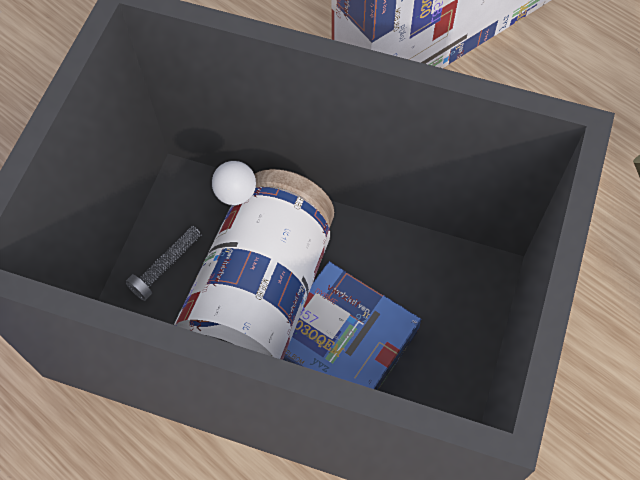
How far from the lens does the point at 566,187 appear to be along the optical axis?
18.56 inches

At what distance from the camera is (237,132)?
1.940 feet

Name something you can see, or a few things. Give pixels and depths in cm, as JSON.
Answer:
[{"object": "box", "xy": [350, 330], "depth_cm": 56.4}, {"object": "ball", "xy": [233, 182], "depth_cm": 53.4}]

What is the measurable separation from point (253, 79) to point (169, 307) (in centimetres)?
17.4

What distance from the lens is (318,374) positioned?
405 millimetres

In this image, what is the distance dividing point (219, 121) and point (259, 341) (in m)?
0.168

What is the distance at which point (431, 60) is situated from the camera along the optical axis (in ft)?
2.182

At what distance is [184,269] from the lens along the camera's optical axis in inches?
24.09

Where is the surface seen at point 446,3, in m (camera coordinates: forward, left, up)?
(0.612, -0.090, 0.168)

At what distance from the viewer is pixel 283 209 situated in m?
0.543

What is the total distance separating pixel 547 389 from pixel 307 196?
21.8 centimetres

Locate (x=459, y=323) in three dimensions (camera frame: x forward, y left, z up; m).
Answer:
(0.592, -0.096, -0.057)

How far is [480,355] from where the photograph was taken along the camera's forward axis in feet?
1.908

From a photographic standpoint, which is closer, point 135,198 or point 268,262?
point 268,262

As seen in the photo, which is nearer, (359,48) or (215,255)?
(359,48)

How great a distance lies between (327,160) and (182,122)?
107 millimetres

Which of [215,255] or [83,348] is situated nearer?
[83,348]

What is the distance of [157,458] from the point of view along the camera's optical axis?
1.828 feet
